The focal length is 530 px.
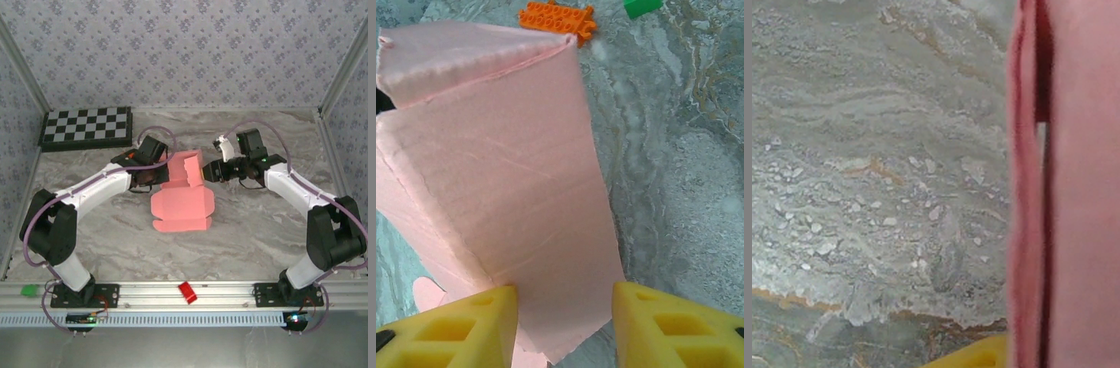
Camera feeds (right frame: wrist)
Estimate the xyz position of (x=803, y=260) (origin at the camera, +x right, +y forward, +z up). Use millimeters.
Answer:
(-44, 190, -26)

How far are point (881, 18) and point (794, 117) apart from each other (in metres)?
0.05

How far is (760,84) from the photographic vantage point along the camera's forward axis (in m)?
0.19

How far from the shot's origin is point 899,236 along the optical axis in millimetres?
192

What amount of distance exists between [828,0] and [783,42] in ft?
0.07

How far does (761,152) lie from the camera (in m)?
0.19

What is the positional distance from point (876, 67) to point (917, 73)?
15 mm

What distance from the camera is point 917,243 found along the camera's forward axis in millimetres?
193

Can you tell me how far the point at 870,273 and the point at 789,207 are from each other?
0.116 feet

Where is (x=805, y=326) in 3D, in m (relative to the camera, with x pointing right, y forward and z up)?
(-0.043, 0.190, -0.048)

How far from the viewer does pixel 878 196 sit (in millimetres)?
192

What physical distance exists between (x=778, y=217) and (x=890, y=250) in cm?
3.9

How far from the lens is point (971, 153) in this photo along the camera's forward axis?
0.19 meters

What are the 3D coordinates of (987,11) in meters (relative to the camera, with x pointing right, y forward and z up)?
(0.019, 0.196, 0.064)

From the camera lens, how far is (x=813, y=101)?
191 mm

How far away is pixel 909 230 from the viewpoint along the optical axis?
7.58 inches

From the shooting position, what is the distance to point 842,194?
191 mm

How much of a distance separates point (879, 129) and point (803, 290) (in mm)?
60
